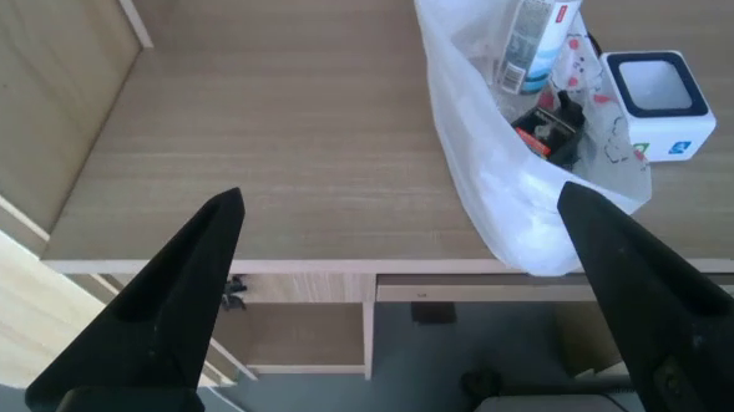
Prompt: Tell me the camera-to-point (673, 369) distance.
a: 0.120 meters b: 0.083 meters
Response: b

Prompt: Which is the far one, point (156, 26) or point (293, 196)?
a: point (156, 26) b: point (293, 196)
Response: a

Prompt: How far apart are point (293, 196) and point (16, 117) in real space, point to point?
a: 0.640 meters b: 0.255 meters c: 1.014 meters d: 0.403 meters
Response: b

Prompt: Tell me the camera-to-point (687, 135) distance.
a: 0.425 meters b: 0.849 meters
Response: a

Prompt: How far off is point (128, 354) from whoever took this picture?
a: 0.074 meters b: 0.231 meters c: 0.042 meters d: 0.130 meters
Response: a

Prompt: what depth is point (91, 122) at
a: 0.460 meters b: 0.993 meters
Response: a

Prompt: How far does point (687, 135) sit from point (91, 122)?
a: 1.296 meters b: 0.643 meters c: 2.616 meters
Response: b

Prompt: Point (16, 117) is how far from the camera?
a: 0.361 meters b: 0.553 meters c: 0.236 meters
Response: a

